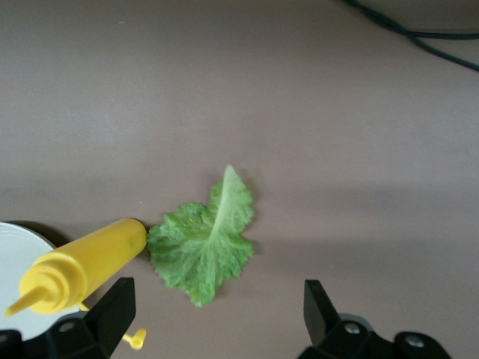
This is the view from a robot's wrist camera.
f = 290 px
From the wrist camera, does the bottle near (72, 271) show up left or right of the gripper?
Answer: left
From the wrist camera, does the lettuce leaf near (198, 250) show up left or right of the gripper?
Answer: left
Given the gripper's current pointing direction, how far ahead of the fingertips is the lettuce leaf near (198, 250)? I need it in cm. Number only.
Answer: 17.2
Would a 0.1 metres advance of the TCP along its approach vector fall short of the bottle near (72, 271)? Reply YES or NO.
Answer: NO
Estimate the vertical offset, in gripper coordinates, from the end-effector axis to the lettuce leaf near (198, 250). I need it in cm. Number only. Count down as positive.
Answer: 4.2
